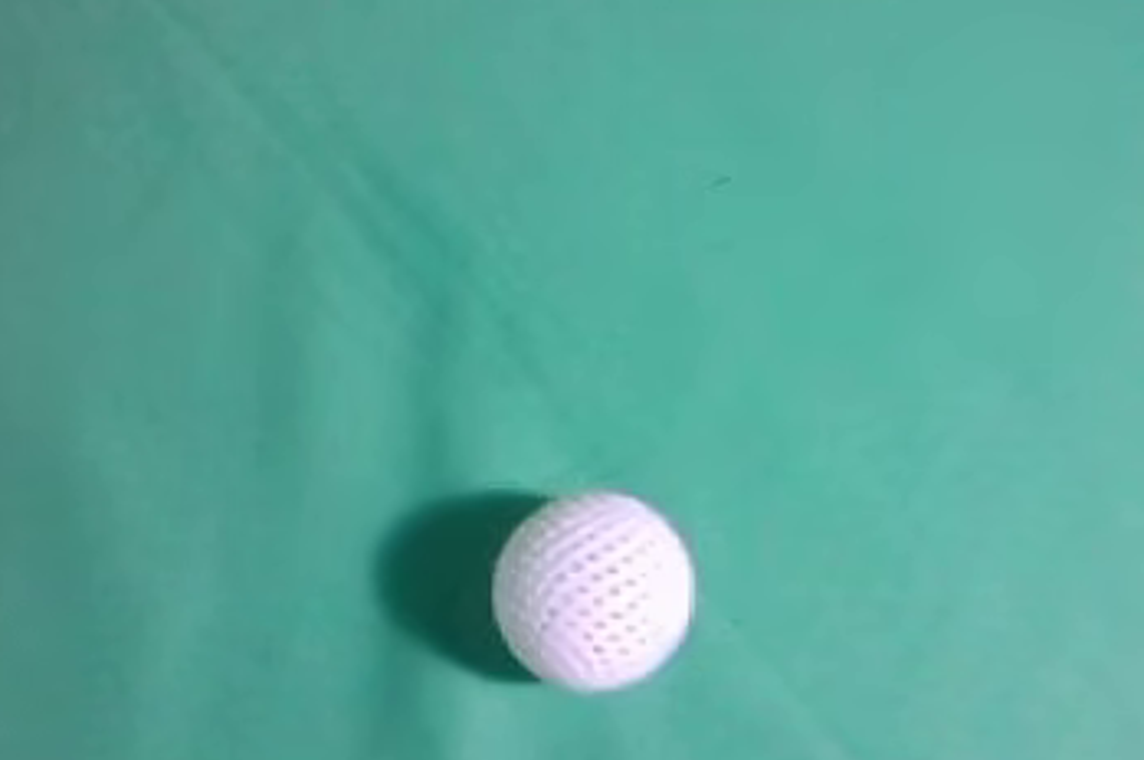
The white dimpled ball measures 4.1 centimeters across.
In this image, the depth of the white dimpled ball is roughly 32.6 centimeters.
